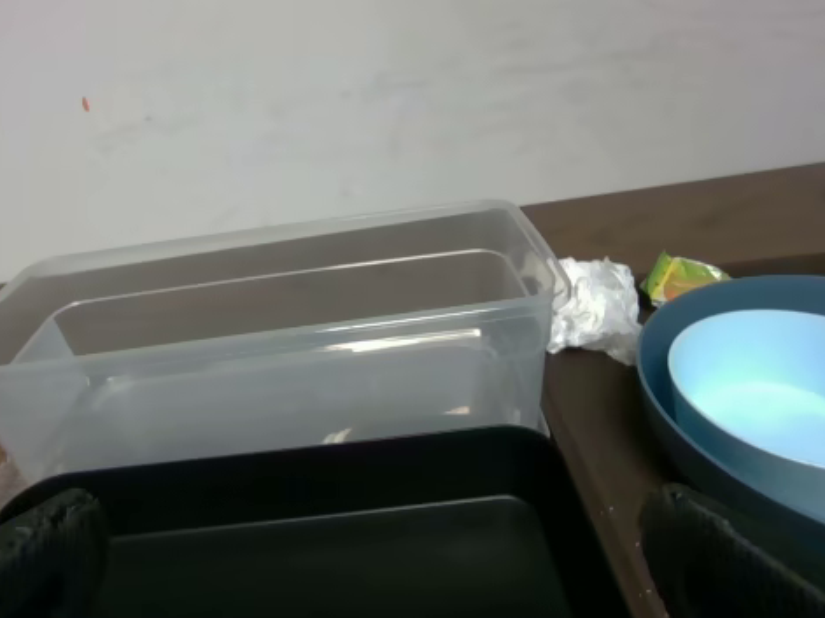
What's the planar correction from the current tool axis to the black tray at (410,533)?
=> right by 0.8 inches and down by 5.8 inches
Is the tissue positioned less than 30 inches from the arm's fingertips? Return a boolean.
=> true
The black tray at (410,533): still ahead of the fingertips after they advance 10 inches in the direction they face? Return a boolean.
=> false
